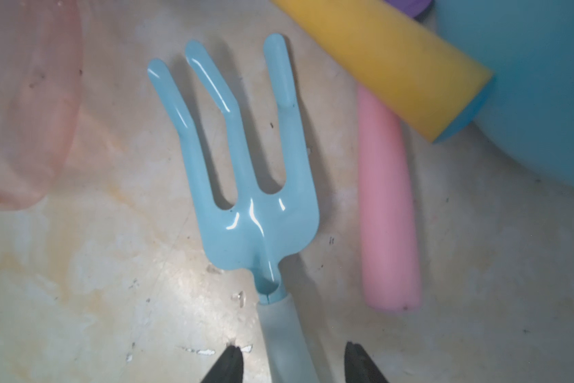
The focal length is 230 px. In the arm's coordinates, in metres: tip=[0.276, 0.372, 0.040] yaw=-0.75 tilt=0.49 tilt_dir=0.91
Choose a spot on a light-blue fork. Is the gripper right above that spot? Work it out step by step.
Light-blue fork: at (254, 220)
Going straight down, the gripper lands at: (298, 321)
Gap right in the image: about -0.020 m
Gap up in the image: about 0.050 m
Image right, in the arm's axes = (cos(yaw), sin(yaw)) = (cos(-0.75), sin(-0.75)) = (0.732, -0.682)
Image up, in the arm's axes = (-sin(yaw), cos(yaw)) = (0.682, 0.732)
Move = gap right * image right + gap up * image up = -0.020 * (0.732, -0.682) + 0.050 * (0.682, 0.732) = (0.019, 0.050) m
Target = tip + move = (0.276, 0.372) + (0.019, 0.050) = (0.295, 0.422) m
Distance to move = sqrt(0.019^2 + 0.050^2) = 0.053 m
Lined up (within 0.02 m)? 0.053 >= 0.02, so no
